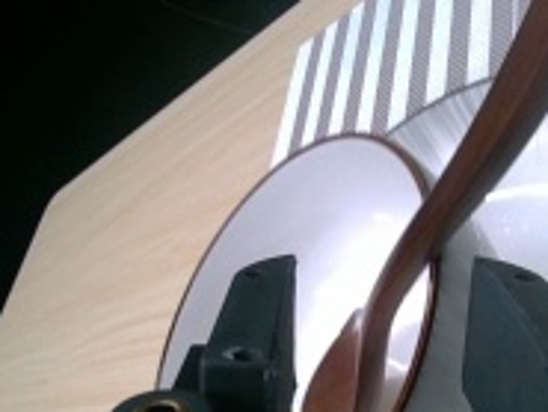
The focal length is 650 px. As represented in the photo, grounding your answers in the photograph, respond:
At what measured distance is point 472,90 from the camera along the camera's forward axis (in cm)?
21.8

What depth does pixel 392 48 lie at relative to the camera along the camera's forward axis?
34.0 cm

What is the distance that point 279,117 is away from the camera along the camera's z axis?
40.8cm

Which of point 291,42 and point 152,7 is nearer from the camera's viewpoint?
point 291,42

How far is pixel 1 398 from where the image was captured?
594 mm

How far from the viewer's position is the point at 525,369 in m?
0.076

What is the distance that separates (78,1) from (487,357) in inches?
61.69

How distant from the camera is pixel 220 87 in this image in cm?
51.8

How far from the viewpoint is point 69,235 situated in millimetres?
669

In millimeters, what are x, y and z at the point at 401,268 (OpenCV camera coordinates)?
(27, 13, 132)

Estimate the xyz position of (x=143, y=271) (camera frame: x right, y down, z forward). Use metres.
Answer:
(-0.092, 0.047, 0.464)

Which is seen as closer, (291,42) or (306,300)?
(306,300)

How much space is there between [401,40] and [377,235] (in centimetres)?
17.5

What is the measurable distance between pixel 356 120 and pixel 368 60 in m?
0.039

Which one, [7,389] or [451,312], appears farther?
[7,389]

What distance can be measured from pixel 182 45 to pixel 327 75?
129.1 cm

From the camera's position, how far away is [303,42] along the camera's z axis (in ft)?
1.419

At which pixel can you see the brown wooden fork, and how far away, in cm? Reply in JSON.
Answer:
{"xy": [463, 188], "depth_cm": 9.2}
